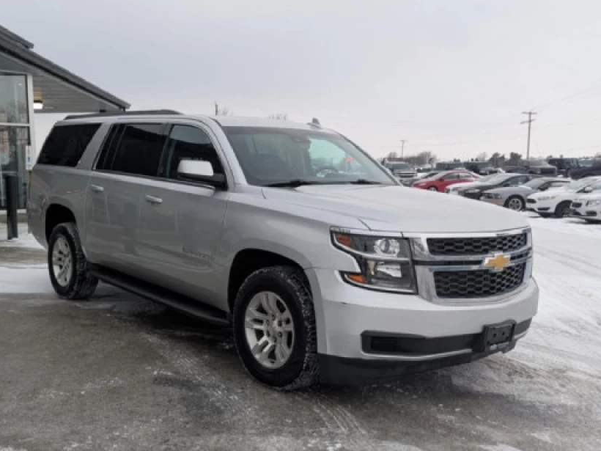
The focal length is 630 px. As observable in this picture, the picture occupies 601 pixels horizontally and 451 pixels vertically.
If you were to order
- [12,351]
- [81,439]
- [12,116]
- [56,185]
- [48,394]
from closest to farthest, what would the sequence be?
[81,439], [48,394], [12,351], [56,185], [12,116]

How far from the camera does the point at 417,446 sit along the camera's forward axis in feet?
11.8

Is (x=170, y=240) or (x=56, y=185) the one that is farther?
(x=56, y=185)

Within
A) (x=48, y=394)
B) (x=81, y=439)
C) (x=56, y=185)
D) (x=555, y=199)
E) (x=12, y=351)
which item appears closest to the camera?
(x=81, y=439)

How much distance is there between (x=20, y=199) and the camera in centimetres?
1618

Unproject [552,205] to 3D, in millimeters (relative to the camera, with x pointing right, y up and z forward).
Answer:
(8215, 636, 21263)

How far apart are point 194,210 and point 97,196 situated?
5.32ft

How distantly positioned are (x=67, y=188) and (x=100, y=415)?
333 cm

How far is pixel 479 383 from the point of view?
4.69 metres

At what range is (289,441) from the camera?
356 centimetres

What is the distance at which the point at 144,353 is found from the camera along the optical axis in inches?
198

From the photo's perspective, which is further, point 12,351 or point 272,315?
point 12,351

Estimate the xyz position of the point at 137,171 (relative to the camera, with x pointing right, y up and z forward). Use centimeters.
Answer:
(-148, 49, 563)

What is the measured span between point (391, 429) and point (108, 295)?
4332mm

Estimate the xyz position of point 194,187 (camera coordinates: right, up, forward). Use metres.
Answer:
(-0.84, 0.30, 4.94)

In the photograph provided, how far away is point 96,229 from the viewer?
599cm

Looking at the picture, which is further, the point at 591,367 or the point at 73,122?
the point at 73,122

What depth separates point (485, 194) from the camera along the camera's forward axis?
25231mm

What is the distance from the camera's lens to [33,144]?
15.9 m

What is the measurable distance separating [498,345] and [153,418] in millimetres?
2218

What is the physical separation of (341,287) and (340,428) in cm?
85

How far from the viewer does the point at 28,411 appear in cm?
381

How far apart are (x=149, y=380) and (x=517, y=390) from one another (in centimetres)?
263
